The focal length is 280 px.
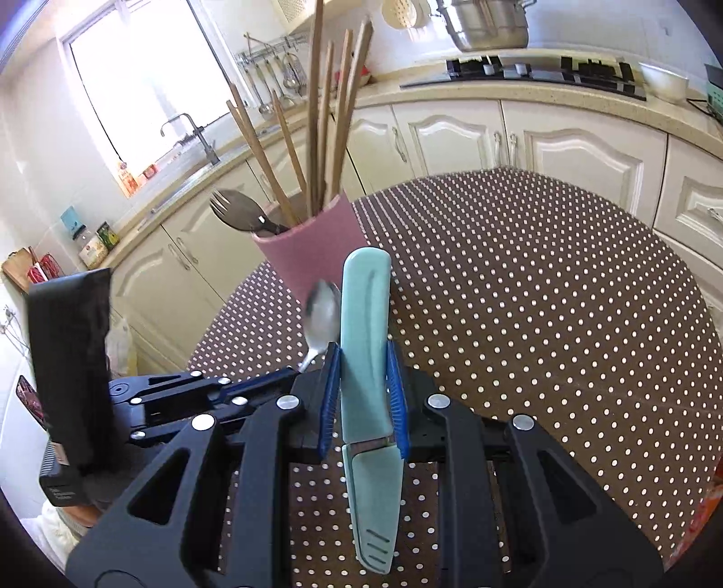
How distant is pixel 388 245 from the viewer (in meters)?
0.315

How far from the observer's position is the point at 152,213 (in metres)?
0.979

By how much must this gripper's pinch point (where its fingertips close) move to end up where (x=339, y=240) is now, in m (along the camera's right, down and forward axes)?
(-0.018, -0.064, 0.065)

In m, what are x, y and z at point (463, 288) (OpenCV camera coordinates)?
(0.088, 0.007, 0.235)

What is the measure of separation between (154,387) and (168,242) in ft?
3.135

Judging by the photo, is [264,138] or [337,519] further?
[264,138]

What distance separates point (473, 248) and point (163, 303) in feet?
3.735

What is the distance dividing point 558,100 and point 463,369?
559 mm

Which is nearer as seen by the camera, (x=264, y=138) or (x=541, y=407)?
(x=541, y=407)

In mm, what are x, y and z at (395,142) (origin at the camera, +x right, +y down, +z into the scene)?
(115, -494, 913)

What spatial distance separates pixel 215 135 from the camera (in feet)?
4.053

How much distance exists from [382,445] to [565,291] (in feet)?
0.616

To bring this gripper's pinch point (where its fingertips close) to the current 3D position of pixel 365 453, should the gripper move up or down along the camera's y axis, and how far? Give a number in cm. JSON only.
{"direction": "down", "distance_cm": 4.4}

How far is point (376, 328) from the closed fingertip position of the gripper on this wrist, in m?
0.015

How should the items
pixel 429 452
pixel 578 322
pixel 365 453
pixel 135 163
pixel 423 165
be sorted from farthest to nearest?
1. pixel 135 163
2. pixel 423 165
3. pixel 578 322
4. pixel 365 453
5. pixel 429 452

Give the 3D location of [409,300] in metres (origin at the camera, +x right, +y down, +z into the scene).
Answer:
(0.042, 0.018, 0.250)

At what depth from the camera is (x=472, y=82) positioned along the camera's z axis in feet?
1.792

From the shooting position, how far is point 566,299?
183 mm

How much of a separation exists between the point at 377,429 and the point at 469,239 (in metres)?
0.221

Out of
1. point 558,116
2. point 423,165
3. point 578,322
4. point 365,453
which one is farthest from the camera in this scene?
point 423,165

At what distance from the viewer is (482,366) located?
7.03 inches

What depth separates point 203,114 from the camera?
120.0cm

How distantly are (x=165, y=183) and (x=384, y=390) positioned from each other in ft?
5.202

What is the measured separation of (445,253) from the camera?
274 millimetres

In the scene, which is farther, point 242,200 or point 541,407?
point 242,200

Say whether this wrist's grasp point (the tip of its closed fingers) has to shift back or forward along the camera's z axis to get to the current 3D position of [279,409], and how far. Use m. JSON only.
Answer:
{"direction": "back", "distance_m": 0.050}

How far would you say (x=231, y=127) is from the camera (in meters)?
1.260
